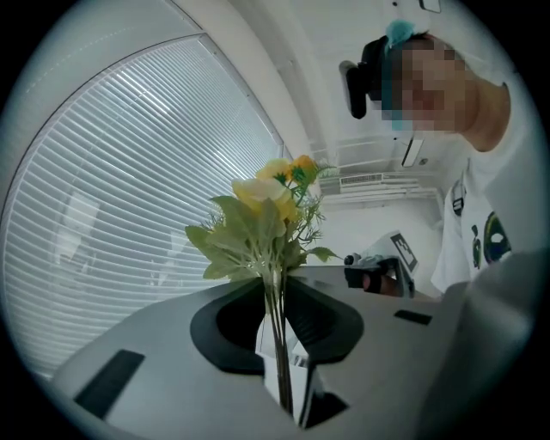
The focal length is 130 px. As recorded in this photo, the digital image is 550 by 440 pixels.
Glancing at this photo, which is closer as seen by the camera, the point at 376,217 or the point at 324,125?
the point at 324,125

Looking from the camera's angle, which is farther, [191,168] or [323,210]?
[323,210]

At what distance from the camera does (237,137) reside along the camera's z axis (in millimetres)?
606

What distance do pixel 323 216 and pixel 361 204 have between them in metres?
0.98

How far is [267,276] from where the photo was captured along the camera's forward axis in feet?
0.33

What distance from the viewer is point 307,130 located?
2.04 m

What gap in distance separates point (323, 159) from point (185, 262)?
2883 mm

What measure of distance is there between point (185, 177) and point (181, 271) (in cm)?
30.7

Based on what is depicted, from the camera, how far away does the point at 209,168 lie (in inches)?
18.08

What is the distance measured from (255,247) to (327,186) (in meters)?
3.37

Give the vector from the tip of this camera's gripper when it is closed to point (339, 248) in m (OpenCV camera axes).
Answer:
(1.405, 0.636, 2.494)

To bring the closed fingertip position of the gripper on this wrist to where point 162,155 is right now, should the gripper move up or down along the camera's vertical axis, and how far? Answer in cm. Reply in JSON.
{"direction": "up", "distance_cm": 24.2}

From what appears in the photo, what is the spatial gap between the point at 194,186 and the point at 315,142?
8.178 ft

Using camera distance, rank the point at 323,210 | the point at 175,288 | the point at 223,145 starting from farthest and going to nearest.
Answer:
1. the point at 323,210
2. the point at 223,145
3. the point at 175,288

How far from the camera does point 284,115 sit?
1.25 metres

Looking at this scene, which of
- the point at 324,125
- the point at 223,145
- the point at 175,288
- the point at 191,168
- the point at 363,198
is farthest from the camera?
the point at 363,198

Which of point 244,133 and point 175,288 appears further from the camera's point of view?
point 244,133

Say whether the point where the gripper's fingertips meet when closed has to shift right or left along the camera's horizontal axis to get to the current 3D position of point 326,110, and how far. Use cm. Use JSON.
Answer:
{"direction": "right", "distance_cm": 80.0}

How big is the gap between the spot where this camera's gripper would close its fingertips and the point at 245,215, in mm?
64

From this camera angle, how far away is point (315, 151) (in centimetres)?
241.2

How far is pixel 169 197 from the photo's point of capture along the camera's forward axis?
325 mm

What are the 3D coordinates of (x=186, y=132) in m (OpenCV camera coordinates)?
(-0.313, -0.304, 0.364)

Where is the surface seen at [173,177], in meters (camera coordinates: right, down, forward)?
(-0.314, -0.124, 0.334)

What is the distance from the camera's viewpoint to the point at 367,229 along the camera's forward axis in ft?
8.20

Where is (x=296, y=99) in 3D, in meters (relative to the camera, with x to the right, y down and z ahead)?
(0.352, -1.825, 1.573)

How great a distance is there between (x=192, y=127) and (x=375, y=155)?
2.90 meters

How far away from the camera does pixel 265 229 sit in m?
0.10
